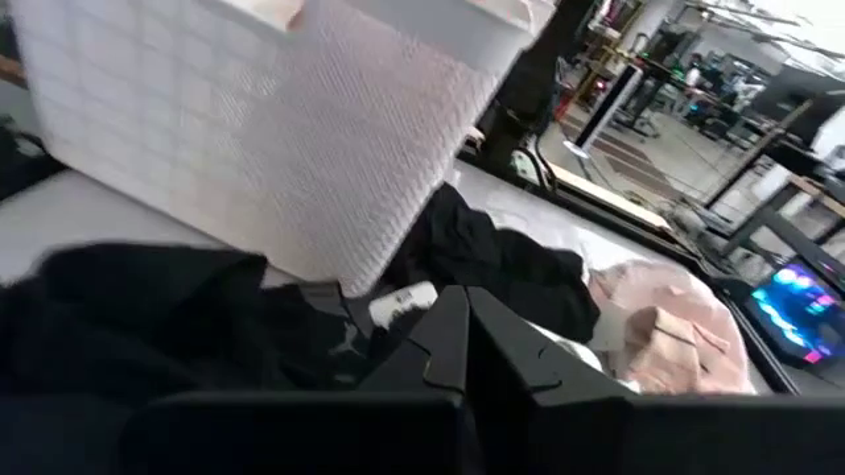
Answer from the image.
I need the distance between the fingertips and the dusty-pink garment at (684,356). The gap between the jaw tips and the dusty-pink garment is about 33.6 cm.
